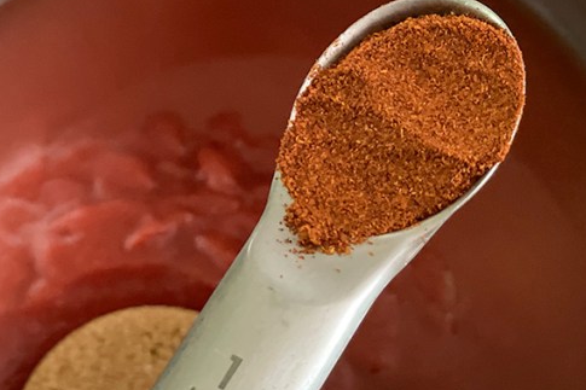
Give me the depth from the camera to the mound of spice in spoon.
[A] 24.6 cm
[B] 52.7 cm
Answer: [A] 24.6 cm
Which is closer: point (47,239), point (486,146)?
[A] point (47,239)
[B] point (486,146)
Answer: [B] point (486,146)
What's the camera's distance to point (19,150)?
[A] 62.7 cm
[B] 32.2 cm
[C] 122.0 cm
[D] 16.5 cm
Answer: [B] 32.2 cm
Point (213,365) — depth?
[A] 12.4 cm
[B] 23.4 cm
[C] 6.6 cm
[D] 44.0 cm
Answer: [B] 23.4 cm
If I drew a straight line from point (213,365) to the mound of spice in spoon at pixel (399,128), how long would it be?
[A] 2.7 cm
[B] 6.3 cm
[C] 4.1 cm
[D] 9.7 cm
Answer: [C] 4.1 cm
